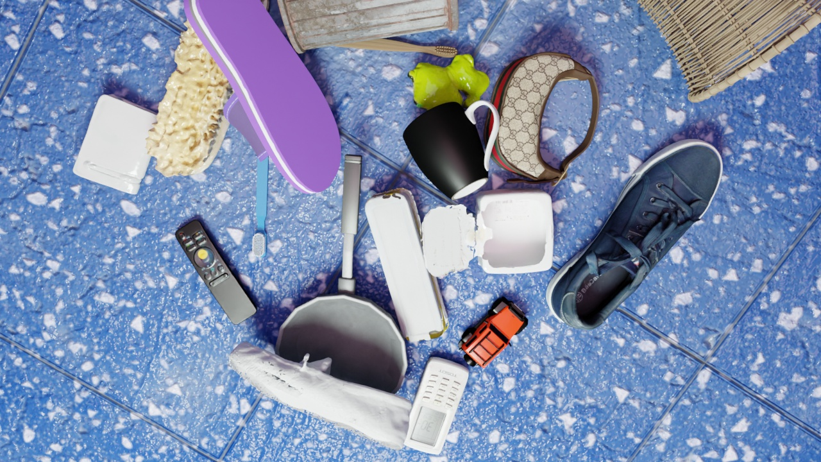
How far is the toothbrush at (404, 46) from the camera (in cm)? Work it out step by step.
Edges: (341, 45), (455, 55)
Physical size parallel to the image plane ~ 14.7 cm
Size in the image = sqrt((455 - 341)**2 + (55 - 45)**2) = 114 px
Focal length ~ 590 px
Distance from the camera = focal length * physical size / size in the image = 590 * 14.7 / 114 = 76.1 cm
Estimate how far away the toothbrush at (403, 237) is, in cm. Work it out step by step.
Edges: (386, 192), (409, 284)
Physical size parallel to the image plane ~ 12.8 cm
Size in the image = sqrt((409 - 386)**2 + (284 - 192)**2) = 95 px
Distance from the camera = focal length * physical size / size in the image = 590 * 12.8 / 95 = 79.5 cm
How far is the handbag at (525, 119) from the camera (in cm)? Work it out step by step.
Edges: (541, 52), (541, 182)
Physical size parallel to the image plane ~ 16.4 cm
Size in the image = 182 - 52 = 130 px
Distance from the camera = focal length * physical size / size in the image = 590 * 16.4 / 130 = 74.4 cm
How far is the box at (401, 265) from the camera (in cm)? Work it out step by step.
Edges: (386, 191), (429, 340)
Physical size parallel to the image plane ~ 20.5 cm
Size in the image = sqrt((429 - 386)**2 + (340 - 191)**2) = 155 px
Distance from the camera = focal length * physical size / size in the image = 590 * 20.5 / 155 = 78.0 cm
